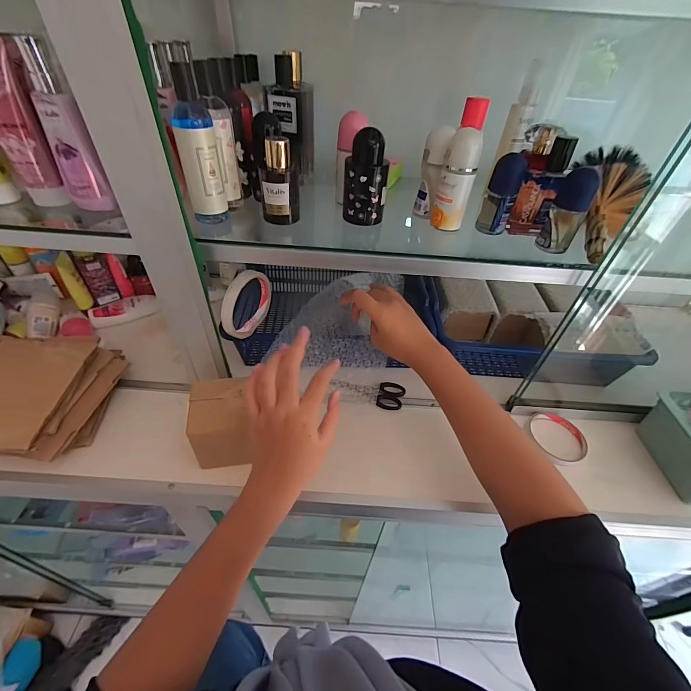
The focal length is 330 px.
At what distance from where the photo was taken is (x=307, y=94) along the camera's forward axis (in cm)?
46.8

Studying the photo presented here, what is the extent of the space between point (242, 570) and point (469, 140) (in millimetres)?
504

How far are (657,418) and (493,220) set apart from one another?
371mm

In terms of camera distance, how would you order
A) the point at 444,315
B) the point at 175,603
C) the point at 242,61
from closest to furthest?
1. the point at 175,603
2. the point at 242,61
3. the point at 444,315

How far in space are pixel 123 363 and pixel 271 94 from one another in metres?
0.439

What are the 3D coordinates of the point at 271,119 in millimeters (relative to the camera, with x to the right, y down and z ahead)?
(-94, -287, 423)

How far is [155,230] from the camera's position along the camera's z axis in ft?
1.104

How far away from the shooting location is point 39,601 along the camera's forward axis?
1015mm

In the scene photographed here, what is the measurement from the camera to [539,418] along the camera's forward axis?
0.519 meters

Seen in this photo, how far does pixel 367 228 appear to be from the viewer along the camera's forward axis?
436mm

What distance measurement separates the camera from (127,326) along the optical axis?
624 mm

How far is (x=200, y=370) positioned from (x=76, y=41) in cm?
34.9

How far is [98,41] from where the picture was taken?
0.241m

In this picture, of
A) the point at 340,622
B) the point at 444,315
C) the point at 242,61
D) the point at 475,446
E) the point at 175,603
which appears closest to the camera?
the point at 175,603

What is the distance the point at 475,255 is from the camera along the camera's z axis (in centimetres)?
47.2

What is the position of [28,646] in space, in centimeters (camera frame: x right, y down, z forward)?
(-91.2, 86.4, 96.1)

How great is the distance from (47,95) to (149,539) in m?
0.854

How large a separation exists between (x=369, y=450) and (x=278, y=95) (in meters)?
0.505

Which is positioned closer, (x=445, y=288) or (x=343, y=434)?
(x=343, y=434)

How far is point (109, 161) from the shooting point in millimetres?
296

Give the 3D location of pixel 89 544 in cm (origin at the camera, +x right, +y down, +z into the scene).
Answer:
(-85.3, 66.1, 111.1)

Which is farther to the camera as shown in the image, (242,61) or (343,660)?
(242,61)
